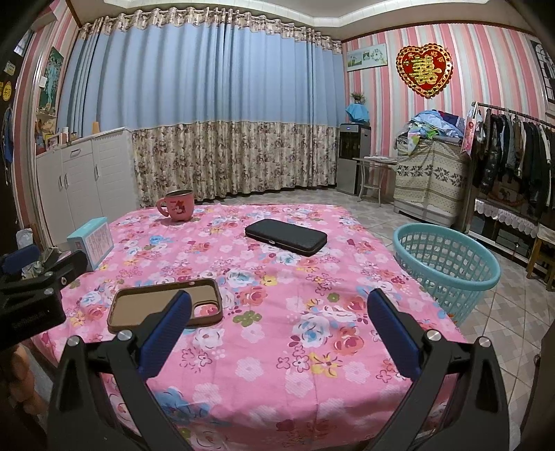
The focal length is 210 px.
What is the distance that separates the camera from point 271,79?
7.513 ft

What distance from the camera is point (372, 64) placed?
223.4 centimetres

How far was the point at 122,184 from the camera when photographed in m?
1.410

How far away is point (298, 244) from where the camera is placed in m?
0.370

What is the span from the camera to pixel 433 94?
5.547ft

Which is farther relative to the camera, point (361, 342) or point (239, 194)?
point (239, 194)

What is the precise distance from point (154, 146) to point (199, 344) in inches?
94.39

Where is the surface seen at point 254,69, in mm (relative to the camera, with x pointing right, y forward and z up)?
(-303, 2134, 1989)

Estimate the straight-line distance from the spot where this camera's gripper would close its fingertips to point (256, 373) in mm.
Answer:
99

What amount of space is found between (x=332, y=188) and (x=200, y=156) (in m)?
2.029

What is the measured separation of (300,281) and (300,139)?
2.857 meters

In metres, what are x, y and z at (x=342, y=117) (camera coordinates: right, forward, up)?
(1.009, 2.930, 1.735)

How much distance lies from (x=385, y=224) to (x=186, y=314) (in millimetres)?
2023

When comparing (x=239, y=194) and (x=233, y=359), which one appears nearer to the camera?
(x=233, y=359)

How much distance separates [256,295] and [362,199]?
274.8 cm

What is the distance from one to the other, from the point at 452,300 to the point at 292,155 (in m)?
2.834

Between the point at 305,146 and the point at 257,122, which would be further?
the point at 305,146

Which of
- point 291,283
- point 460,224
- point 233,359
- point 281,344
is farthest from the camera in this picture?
point 460,224

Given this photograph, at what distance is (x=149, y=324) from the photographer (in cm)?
7.1

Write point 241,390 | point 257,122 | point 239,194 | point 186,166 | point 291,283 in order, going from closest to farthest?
point 241,390 < point 291,283 < point 186,166 < point 257,122 < point 239,194

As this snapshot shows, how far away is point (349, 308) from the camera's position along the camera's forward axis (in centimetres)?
23.8

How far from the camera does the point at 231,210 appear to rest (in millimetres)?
586

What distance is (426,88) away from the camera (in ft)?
5.692

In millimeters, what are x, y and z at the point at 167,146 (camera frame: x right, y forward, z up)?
(-1227, 2013, 892)

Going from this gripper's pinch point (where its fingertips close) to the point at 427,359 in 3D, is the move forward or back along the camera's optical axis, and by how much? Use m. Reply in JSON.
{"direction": "back", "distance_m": 0.080}

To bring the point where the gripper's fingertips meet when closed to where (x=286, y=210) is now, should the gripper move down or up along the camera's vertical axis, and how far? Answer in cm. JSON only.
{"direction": "up", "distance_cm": 8.3}

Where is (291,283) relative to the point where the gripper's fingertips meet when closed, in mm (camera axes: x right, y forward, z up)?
(16, 149, -37)
